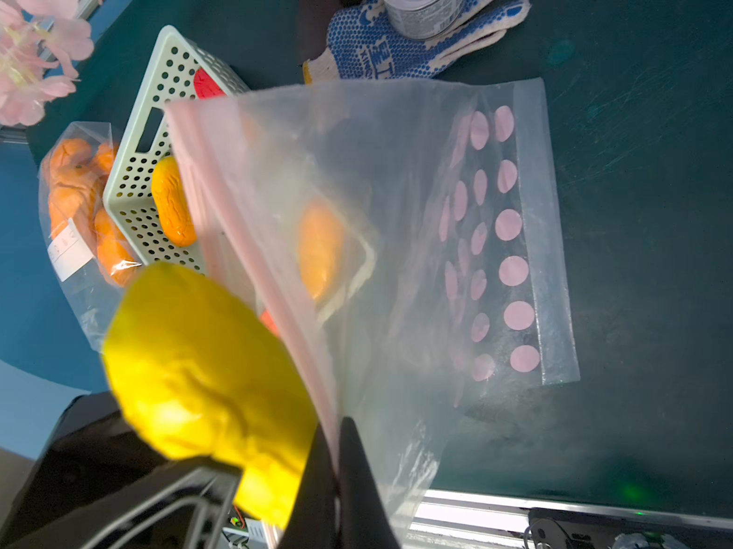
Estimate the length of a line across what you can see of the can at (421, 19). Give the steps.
Physical size ~ 5.7 cm
Opposite edges: (389, 19), (455, 19)
Size in the image = 455 - 389 = 66 px
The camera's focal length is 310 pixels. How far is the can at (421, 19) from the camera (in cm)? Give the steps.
Distance from the camera = focal length * physical size / size in the image = 310 * 5.7 / 66 = 26.8 cm
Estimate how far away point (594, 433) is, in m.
0.31
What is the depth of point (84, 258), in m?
0.47
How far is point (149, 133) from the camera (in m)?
0.43
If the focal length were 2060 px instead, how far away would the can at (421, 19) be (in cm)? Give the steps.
Distance from the camera = focal length * physical size / size in the image = 2060 * 5.7 / 66 = 177.9 cm
